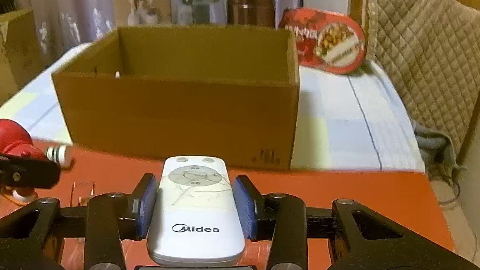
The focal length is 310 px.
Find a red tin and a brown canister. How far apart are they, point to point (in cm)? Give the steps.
Red tin: at (325, 45), depth ≈ 61.8 cm
Brown canister: at (250, 1), depth ≈ 62.5 cm
Gap across the image ≈ 18.6 cm
Depth gap = 62.5 - 61.8 = 0.7 cm
Total distance = √(gap across the image² + depth gap²) = √(18.6² + 0.7²) = 18.6 cm
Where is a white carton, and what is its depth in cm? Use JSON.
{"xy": [145, 8], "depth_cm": 66.0}
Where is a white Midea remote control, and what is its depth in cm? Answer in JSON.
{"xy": [196, 214], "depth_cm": 11.2}
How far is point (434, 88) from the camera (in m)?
0.638
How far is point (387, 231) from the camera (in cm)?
6.8
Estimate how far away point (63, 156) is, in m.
0.411
